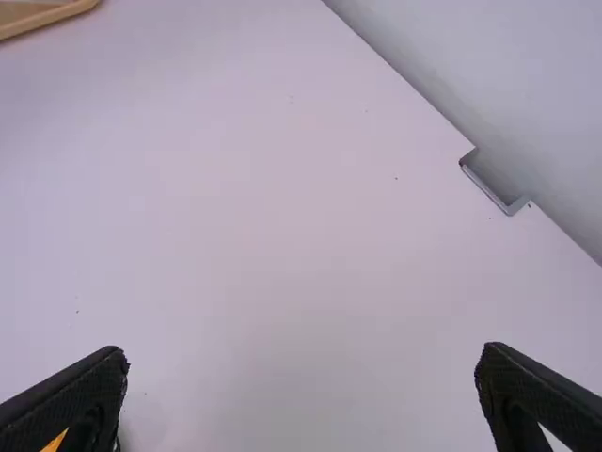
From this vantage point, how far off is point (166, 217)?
About 274 mm from the camera.

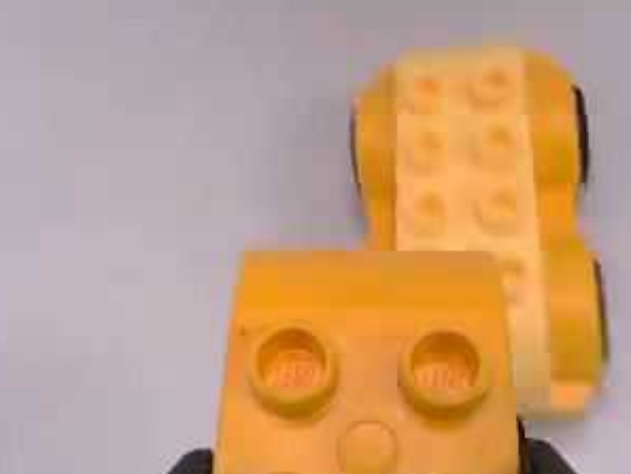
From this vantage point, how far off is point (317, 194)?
About 239 mm from the camera.

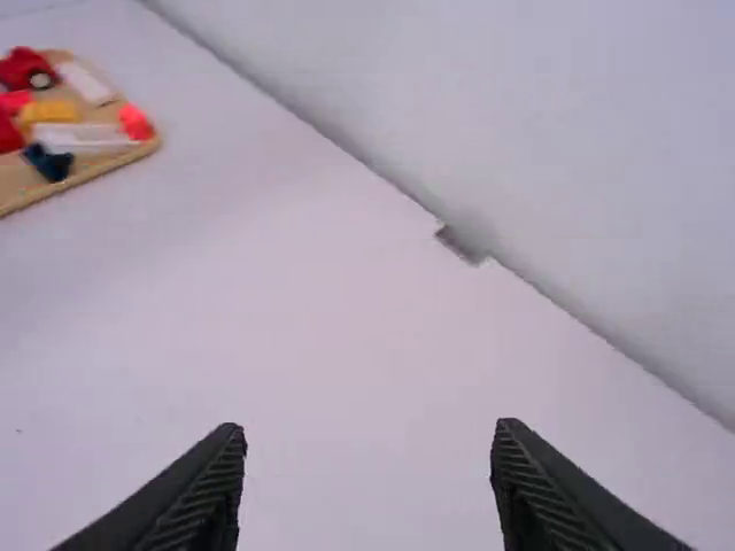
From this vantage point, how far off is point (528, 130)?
About 452 mm from the camera.

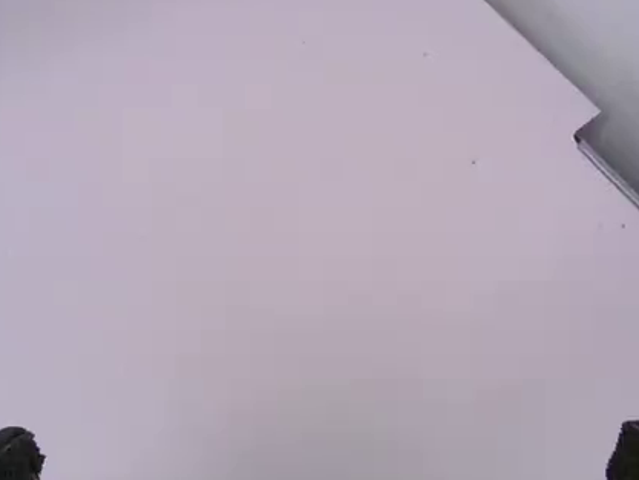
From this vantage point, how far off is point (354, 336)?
About 270 mm from the camera.

